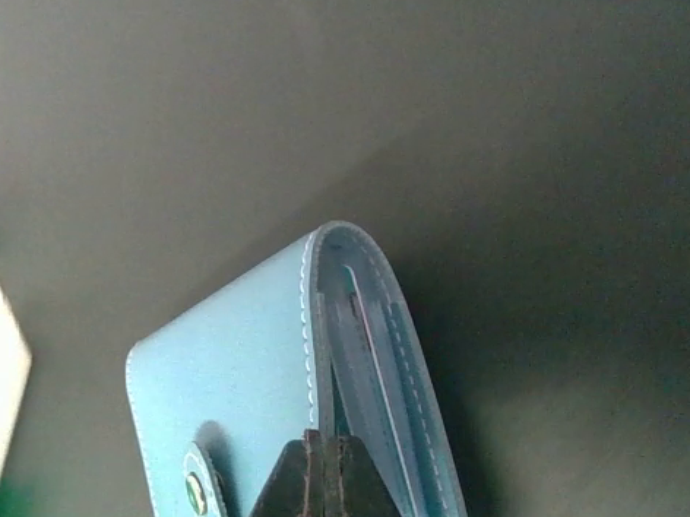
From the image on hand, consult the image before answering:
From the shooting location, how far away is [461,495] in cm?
11.9

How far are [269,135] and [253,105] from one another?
0.012m

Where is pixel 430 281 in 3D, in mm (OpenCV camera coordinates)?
(19, 5, 128)

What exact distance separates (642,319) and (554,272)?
0.017 m

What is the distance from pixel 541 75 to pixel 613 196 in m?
0.027

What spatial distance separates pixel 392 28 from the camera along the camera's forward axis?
134 mm

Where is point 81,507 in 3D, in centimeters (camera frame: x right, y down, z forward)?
(-12.0, 11.3, 24.9)

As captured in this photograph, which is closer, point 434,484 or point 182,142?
point 434,484

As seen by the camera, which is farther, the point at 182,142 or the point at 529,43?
the point at 182,142

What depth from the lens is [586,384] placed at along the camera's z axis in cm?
10.6

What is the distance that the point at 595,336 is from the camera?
105mm

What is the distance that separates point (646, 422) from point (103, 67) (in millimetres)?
224

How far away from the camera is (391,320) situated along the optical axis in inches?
4.95

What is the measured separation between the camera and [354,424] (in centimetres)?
11.3

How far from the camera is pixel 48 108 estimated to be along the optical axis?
0.872 feet

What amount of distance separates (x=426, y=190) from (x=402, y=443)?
0.055 m

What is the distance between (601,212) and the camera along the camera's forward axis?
0.104m

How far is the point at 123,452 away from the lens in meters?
0.221

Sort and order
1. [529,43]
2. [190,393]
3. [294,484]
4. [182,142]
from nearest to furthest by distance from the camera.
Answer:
[294,484]
[529,43]
[190,393]
[182,142]

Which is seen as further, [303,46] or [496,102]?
[303,46]

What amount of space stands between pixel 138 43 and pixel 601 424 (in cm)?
19.6

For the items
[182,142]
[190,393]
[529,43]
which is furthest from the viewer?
[182,142]

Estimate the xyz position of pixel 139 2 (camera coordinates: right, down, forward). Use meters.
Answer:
(-0.076, -0.096, 0.209)
